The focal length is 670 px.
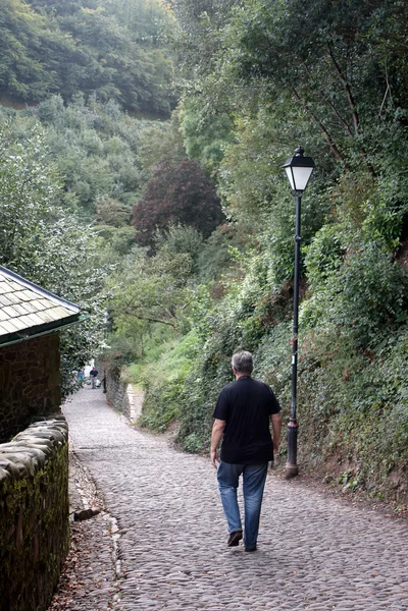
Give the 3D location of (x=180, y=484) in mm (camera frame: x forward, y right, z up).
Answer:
(9445, -337, -2517)

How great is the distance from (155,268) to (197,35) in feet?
33.2

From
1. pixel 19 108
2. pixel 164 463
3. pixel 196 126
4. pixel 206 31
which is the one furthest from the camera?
pixel 19 108

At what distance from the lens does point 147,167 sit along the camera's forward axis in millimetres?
38188

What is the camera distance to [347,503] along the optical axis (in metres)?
8.05

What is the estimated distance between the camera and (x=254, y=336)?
15.2 m

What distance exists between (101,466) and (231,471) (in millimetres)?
6599

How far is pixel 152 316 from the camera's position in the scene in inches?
1128

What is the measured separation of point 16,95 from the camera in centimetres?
6875

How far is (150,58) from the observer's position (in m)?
77.6

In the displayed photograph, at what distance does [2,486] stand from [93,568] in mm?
2346

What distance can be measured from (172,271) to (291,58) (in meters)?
17.8

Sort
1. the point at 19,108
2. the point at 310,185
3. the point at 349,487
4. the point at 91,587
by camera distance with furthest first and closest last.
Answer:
1. the point at 19,108
2. the point at 310,185
3. the point at 349,487
4. the point at 91,587

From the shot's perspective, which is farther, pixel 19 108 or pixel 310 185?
pixel 19 108

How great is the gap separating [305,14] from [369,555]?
8904 mm

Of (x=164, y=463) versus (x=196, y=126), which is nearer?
(x=164, y=463)

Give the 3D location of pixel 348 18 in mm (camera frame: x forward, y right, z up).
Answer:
(10859, 2334, 4643)

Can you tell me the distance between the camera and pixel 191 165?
3141 centimetres

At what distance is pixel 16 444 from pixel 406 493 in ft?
15.0

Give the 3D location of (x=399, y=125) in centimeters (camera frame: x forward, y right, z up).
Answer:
(1152, 335, 309)

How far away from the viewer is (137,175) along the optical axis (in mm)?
53938

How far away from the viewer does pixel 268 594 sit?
179 inches

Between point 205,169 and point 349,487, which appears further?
point 205,169
